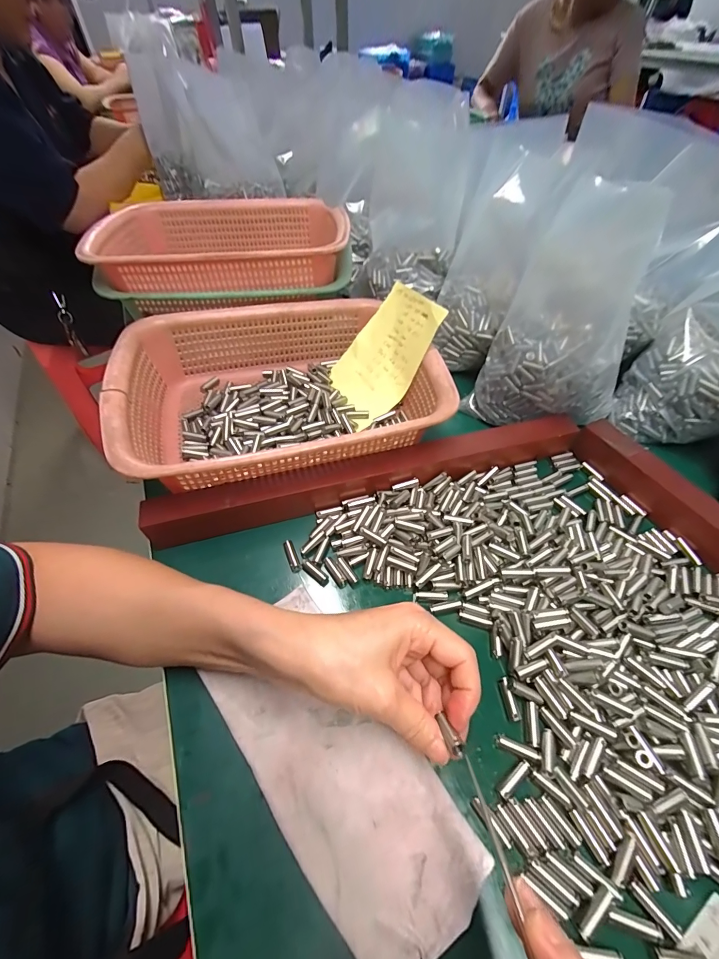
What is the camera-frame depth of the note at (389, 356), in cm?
41.4
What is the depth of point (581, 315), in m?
0.301
